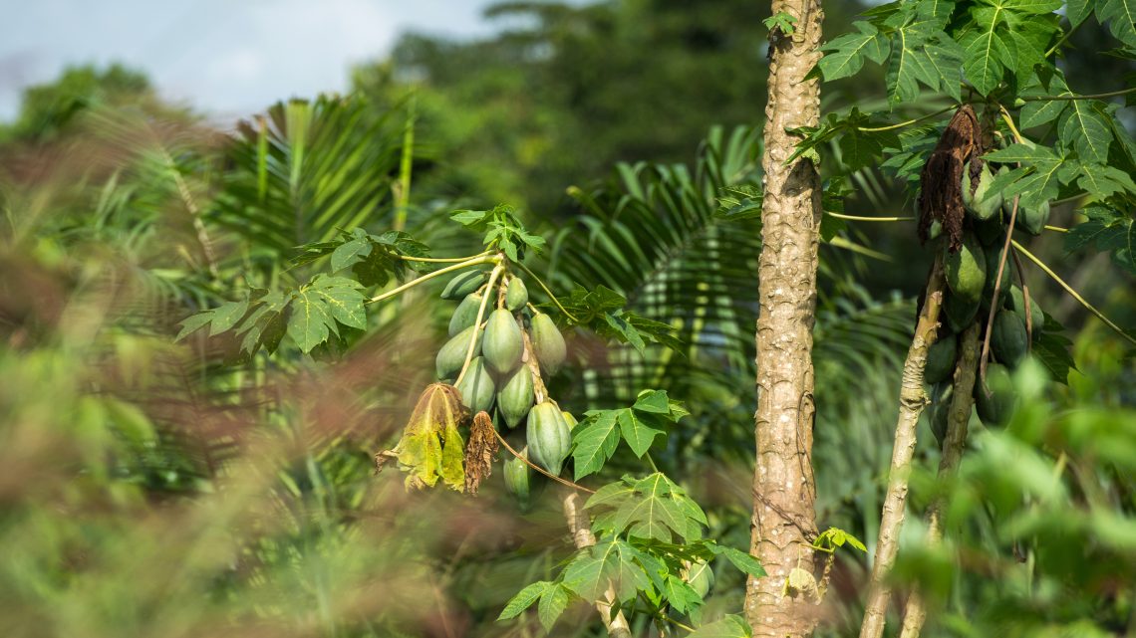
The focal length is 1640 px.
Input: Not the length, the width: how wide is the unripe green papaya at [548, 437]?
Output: 0.1 m
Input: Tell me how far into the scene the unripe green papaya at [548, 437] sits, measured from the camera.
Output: 4.2 m
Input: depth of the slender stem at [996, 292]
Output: 4.0 m
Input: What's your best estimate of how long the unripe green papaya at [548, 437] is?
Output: 0.2 m
